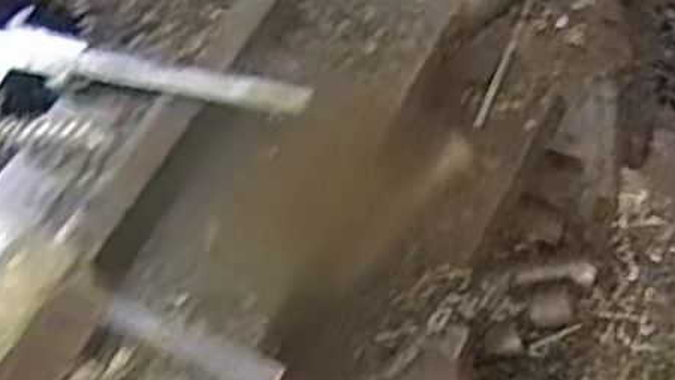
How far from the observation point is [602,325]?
59.41 inches

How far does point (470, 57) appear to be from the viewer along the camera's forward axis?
3.588 ft

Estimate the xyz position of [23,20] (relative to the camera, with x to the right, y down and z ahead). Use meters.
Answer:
(-0.214, -0.117, 0.800)

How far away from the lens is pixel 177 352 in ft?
2.093

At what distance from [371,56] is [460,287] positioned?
24.8cm

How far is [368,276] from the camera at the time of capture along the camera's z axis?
41.94 inches

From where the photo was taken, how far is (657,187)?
1.605 metres

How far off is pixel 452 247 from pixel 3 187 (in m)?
0.446

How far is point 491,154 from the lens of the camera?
1.070m

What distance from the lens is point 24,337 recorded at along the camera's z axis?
569 mm

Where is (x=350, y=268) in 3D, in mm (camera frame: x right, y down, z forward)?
(13, 71, 1065)

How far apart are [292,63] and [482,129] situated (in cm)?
28.2

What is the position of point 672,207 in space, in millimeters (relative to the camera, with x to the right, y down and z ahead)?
(469, 25, 1595)

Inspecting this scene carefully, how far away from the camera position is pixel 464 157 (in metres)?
1.065

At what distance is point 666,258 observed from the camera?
1558mm

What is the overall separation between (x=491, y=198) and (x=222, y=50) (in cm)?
36.9
